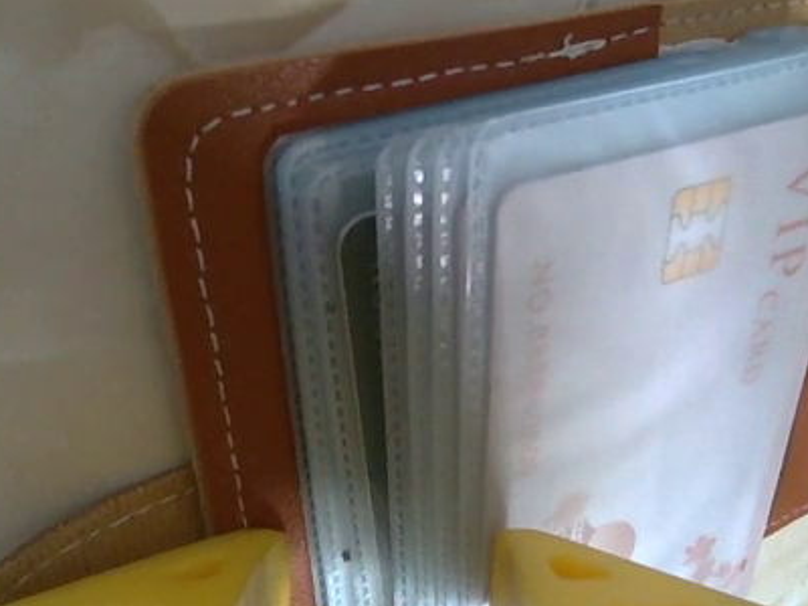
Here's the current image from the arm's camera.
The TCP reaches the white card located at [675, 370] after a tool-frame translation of four centimetres to the right, two centimetres up and one centimetre forward.
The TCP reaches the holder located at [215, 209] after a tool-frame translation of two centimetres to the left, five centimetres up and zero centimetres back.
